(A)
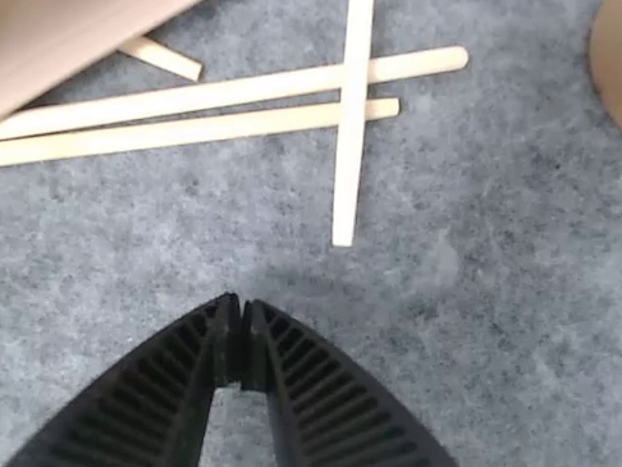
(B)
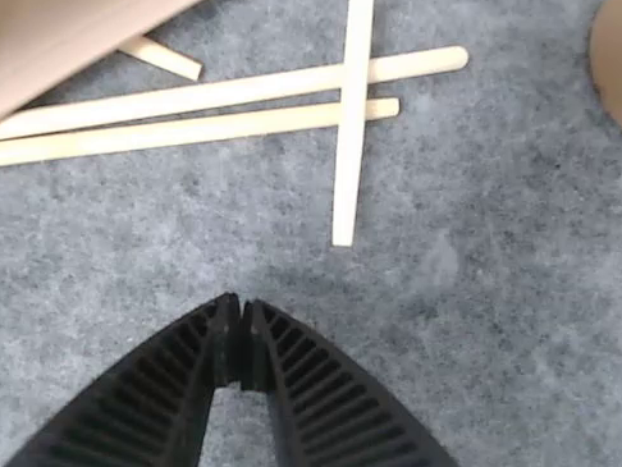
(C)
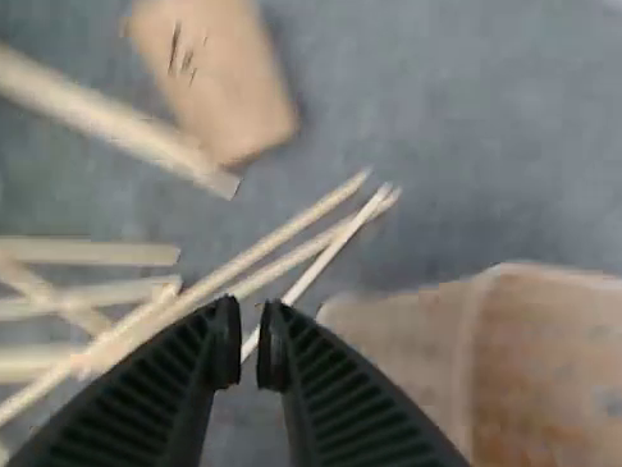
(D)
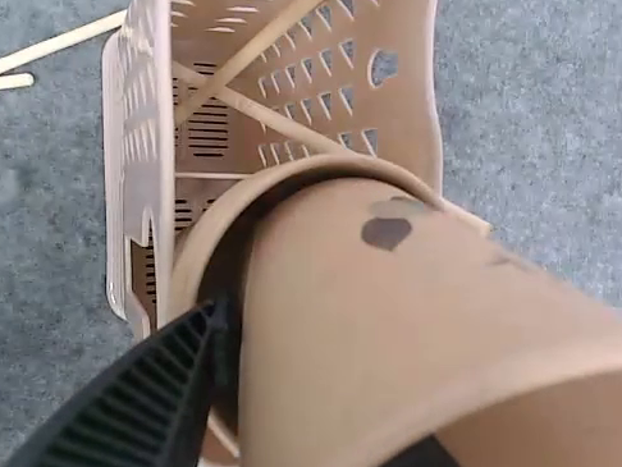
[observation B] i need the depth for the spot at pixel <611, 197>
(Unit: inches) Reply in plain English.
Along the camera's viewing axis, the spot at pixel <611, 197> is 5.8 inches out.
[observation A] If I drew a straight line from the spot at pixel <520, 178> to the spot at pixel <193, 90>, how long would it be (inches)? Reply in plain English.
The spot at pixel <520, 178> and the spot at pixel <193, 90> sit about 3.3 inches from each other.
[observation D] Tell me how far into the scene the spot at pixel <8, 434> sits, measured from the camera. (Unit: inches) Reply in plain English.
The spot at pixel <8, 434> sits 10.3 inches from the camera.
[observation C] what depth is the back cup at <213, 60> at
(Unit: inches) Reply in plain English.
Relative to the camera, the back cup at <213, 60> sits at a depth of 11.1 inches.
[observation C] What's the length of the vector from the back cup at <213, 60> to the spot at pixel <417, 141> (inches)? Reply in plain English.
The actual distance between the back cup at <213, 60> and the spot at pixel <417, 141> is close to 5.7 inches.
